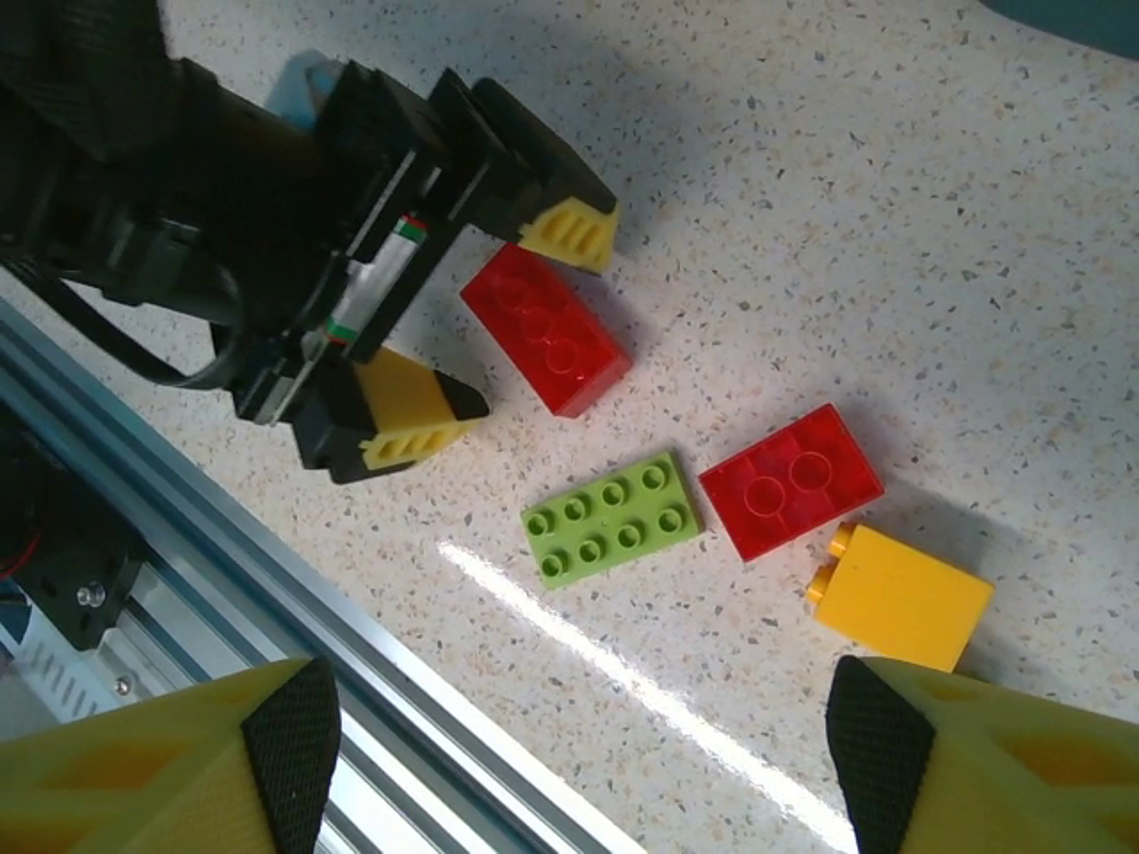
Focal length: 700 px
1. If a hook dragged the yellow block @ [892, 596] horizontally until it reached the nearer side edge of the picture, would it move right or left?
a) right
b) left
a
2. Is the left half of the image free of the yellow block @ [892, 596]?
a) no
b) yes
b
